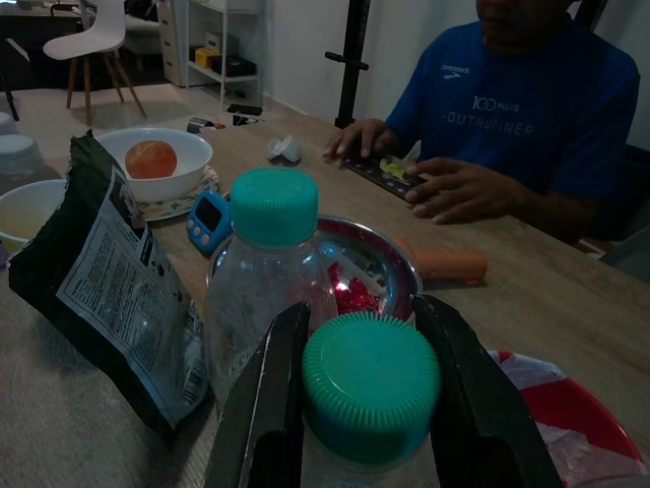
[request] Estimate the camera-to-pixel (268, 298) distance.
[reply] 0.141 meters
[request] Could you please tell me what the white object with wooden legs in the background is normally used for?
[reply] Sitting on
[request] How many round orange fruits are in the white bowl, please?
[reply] Just one
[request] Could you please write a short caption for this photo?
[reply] A gripper holds a capped bottle over a cluttered table while a person in a blue shirt sits across from it.
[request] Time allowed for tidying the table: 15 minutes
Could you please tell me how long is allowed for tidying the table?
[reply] The time allowed for tidying the table is 15 minutes.
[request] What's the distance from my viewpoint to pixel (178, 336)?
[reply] 0.267 meters
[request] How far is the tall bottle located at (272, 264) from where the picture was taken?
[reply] 0.135 meters
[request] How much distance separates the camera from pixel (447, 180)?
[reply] 0.564 meters
